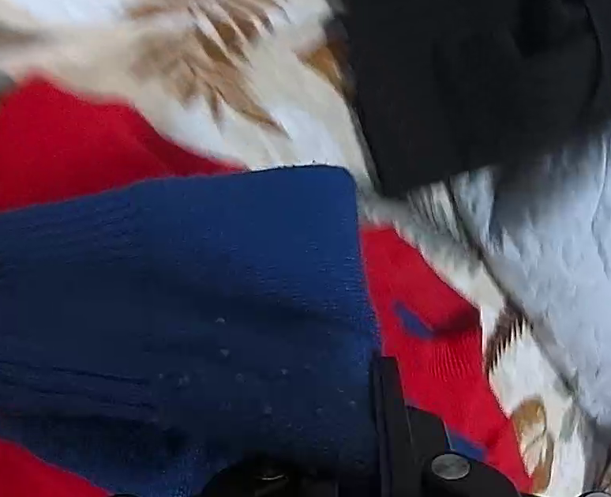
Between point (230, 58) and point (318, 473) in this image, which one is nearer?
point (318, 473)

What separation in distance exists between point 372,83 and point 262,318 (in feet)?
0.962

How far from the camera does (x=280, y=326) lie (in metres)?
0.105

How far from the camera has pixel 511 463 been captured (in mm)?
397

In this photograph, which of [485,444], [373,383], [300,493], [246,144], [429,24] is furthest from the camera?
[485,444]

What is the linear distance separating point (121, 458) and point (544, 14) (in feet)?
1.263

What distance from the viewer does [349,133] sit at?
362 mm

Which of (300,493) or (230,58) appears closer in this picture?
(300,493)

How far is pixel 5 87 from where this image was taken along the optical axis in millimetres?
184

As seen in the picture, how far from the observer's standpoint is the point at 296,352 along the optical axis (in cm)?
10.0

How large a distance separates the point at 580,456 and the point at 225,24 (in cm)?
65.5

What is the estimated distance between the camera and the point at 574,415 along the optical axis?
558 mm

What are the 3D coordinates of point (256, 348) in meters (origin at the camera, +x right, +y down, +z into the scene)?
(-0.010, 0.021, 0.100)

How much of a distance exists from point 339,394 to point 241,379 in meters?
0.020

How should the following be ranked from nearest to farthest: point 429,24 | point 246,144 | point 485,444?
point 246,144 → point 429,24 → point 485,444

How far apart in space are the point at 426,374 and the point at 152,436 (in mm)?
272

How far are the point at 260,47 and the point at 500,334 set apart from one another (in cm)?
34.7

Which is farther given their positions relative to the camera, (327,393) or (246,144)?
(246,144)

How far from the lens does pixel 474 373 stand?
362 millimetres

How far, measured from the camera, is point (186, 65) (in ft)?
0.867

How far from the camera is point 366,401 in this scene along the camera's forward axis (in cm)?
9.3

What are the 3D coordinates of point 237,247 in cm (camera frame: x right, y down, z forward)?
(-1.6, 0.0, 11.2)

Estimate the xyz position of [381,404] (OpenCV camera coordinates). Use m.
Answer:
(0.015, 0.031, 0.093)
